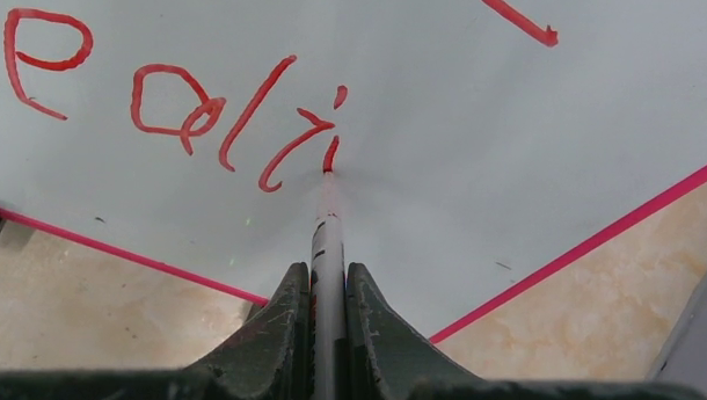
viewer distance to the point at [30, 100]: 17.5cm
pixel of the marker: [325, 256]
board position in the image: [551, 142]
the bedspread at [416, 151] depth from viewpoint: bedspread not found
